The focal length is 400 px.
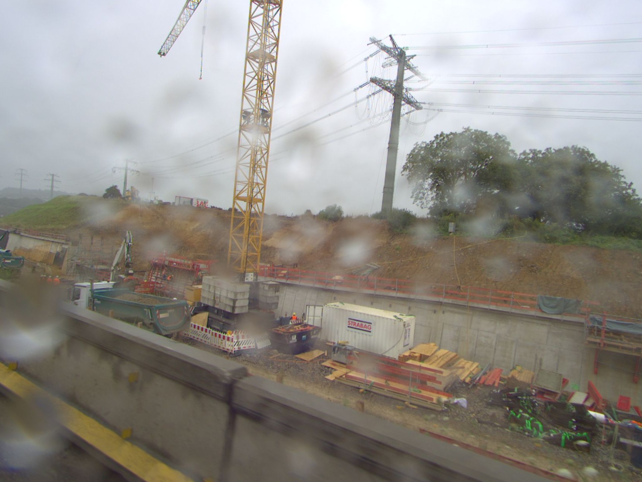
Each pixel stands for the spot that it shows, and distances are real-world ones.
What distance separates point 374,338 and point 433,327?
300 inches

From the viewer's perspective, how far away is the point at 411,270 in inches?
1533

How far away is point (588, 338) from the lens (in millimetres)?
24471

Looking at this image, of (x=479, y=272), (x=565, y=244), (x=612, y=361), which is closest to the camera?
(x=612, y=361)

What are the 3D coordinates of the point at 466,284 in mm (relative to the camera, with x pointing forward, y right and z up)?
(34642, 12633, -3671)

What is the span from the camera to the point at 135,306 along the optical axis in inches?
877

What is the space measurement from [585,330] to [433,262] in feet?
49.2

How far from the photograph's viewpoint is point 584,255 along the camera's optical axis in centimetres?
3524

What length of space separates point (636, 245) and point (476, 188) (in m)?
18.9

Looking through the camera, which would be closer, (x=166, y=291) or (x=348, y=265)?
(x=348, y=265)

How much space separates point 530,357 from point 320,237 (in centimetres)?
4545

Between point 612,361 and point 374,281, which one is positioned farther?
point 374,281

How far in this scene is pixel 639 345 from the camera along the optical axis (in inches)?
924

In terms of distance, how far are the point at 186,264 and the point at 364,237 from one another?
29.1 metres

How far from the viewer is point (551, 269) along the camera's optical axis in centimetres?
3434

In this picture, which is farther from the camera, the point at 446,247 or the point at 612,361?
the point at 446,247

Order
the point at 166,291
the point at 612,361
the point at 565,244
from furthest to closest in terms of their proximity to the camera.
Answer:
the point at 166,291
the point at 565,244
the point at 612,361

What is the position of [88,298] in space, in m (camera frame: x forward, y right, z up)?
(24.52, -14.69, -3.48)

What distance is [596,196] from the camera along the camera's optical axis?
1761 inches

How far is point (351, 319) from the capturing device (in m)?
27.3

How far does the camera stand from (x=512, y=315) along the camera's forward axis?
28963 millimetres

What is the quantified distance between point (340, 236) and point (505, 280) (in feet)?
126

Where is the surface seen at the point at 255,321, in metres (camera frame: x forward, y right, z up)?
(26.29, -4.42, -5.21)
